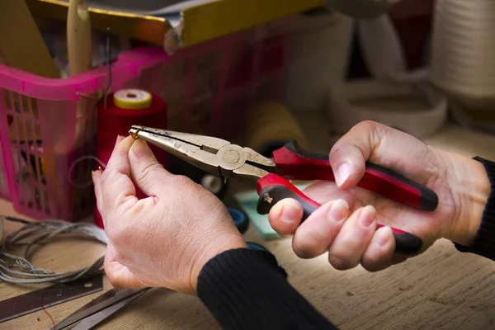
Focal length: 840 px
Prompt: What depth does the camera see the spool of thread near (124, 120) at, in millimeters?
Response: 615 millimeters.

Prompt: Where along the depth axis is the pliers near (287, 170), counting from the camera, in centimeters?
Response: 54.3 centimeters.

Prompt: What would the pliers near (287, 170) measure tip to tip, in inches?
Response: 7.9 inches.

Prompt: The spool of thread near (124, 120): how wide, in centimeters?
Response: 5.9 centimeters.

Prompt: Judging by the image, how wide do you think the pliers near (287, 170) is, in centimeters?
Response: 4.9 centimeters.

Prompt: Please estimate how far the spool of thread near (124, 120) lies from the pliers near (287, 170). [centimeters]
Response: 14.2 centimeters.

